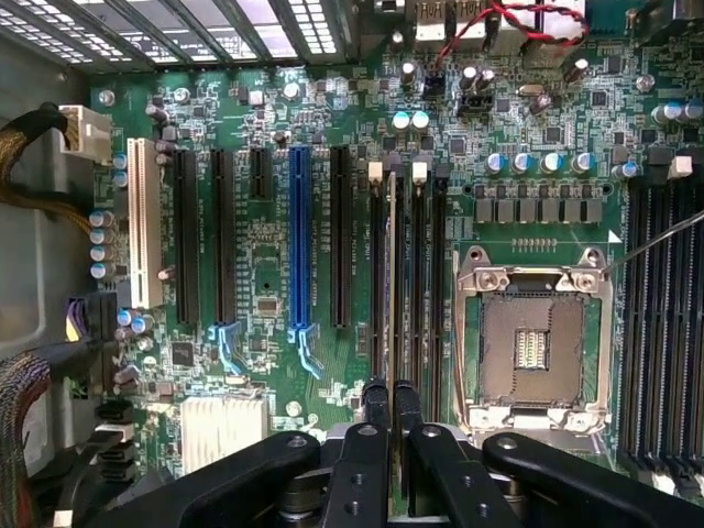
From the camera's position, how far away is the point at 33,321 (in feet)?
0.672

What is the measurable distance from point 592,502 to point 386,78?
19.5cm

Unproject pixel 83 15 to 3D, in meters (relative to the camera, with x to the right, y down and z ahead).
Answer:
(-0.108, -0.102, 0.172)

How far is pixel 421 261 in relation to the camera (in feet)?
0.710

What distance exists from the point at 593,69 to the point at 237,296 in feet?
0.688

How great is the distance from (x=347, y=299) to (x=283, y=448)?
0.126m

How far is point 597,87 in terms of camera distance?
0.677 feet

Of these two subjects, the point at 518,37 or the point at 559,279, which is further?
the point at 559,279

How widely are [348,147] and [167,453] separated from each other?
0.633ft

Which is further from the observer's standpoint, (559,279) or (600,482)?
(559,279)

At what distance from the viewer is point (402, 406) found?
0.434 ft

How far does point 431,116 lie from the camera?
214 millimetres

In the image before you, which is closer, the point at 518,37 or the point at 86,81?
the point at 518,37

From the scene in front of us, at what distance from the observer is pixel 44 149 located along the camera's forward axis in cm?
21.1

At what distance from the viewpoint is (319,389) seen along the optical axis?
0.228m

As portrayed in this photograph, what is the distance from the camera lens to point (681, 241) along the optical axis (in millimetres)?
203

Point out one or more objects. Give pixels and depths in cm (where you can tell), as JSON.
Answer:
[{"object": "CPU socket", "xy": [534, 331], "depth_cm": 21.5}, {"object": "white latches", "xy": [374, 172], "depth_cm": 20.0}, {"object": "ram", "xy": [393, 276]}]

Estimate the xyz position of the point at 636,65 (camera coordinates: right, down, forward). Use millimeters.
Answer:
(136, -97, 205)
